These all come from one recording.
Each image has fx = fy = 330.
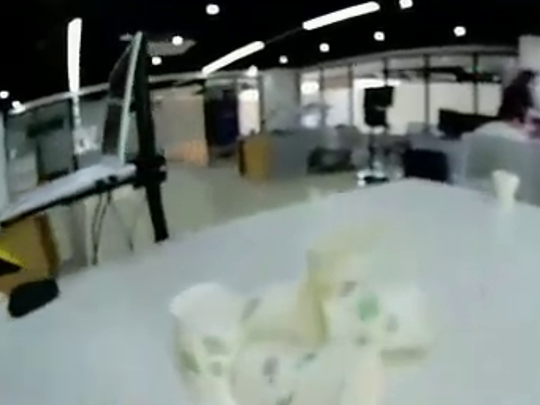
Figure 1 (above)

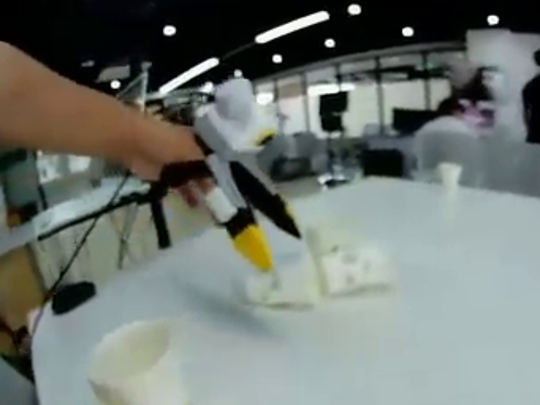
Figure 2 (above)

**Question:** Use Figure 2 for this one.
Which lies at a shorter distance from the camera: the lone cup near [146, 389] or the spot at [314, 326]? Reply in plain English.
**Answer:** The lone cup near [146, 389], I think.

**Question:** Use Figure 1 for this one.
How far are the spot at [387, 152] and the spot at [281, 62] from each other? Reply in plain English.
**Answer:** I get 2.51 metres.

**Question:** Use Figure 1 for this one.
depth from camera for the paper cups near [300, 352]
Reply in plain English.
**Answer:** Roughly 0.19 metres from the viewpoint.

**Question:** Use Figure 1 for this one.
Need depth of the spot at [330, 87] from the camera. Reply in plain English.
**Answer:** It's about 5.60 metres away.

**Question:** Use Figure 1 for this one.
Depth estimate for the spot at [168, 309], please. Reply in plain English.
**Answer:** Roughly 0.38 metres from the viewpoint.

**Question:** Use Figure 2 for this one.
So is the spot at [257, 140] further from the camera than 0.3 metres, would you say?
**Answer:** Yes

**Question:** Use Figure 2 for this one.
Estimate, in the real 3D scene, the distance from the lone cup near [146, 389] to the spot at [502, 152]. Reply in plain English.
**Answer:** approx 1.35 metres

